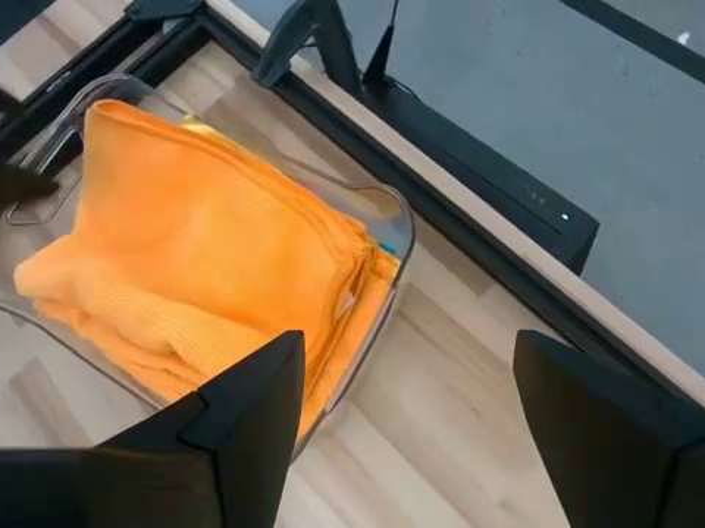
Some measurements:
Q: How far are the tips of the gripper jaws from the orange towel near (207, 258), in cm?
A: Looks like 22.4 cm.
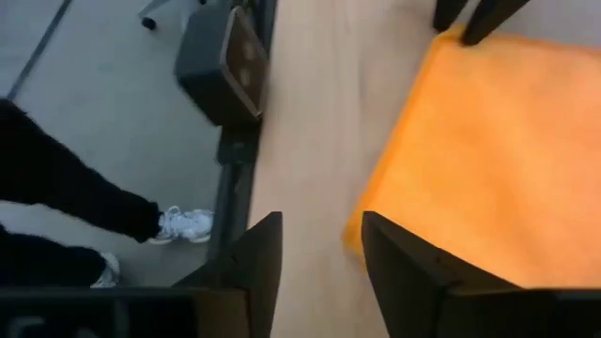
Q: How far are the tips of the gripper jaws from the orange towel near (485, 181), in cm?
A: Looks like 8.1 cm.
